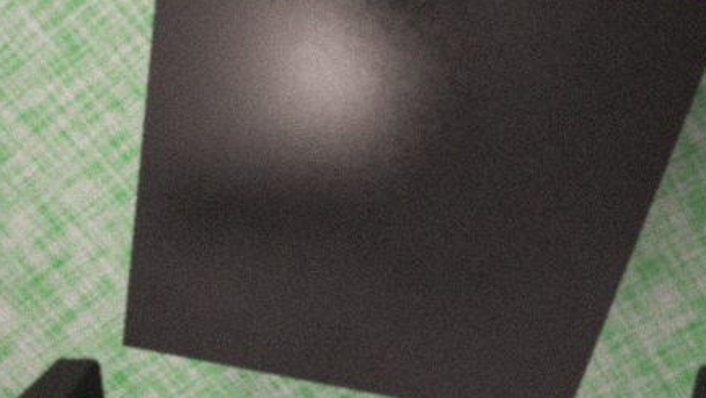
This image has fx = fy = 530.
Looking at the box seen at (398, 154) and pixel (10, 154), what sits nearer the lens is the box seen at (398, 154).
In camera coordinates, pixel (250, 199) has a depth of 256 mm.
Of pixel (35, 105) and pixel (264, 87), the camera is closer to pixel (264, 87).
A string stretched from the box seen at (398, 154) to pixel (35, 105) would measure 232 mm.
The camera sees pixel (444, 211) at a depth of 257 mm.
Pixel (473, 242) lies at roughly 262 mm from the camera.
